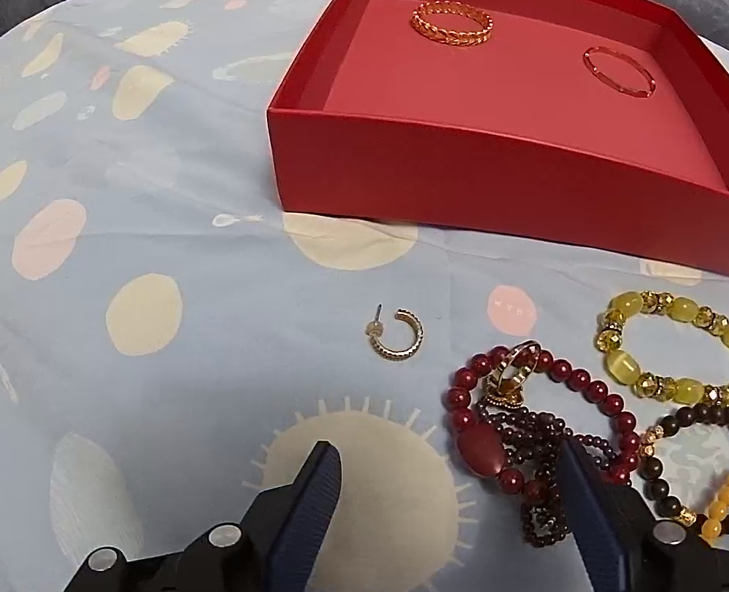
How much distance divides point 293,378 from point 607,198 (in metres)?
0.127

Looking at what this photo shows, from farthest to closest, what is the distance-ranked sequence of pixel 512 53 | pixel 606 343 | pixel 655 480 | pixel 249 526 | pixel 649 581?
pixel 512 53
pixel 606 343
pixel 655 480
pixel 249 526
pixel 649 581

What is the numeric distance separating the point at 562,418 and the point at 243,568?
11.2cm

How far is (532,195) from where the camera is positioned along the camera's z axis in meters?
0.150

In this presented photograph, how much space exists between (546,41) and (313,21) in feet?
0.543

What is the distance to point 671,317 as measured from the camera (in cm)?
15.5

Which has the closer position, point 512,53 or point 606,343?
point 606,343

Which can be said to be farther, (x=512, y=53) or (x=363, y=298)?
(x=512, y=53)

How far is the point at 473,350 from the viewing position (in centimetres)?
14.8

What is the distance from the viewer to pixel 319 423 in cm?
13.7

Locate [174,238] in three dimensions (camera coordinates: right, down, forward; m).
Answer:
(-0.079, -0.024, 0.173)

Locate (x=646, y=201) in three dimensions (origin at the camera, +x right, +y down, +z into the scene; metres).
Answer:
(0.102, -0.037, 0.139)

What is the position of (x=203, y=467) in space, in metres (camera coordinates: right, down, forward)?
(-0.053, 0.053, 0.129)

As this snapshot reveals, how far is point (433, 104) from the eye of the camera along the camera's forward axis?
217mm

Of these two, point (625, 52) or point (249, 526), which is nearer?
point (249, 526)

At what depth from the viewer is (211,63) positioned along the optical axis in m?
0.247

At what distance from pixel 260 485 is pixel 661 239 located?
0.177 meters

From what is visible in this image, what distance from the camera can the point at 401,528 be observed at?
120 millimetres

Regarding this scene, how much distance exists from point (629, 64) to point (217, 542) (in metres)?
0.368

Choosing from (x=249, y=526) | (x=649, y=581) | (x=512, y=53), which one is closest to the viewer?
(x=649, y=581)

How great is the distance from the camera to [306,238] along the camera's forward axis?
0.171 m

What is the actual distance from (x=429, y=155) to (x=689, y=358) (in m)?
0.130

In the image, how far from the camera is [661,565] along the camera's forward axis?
0.184ft
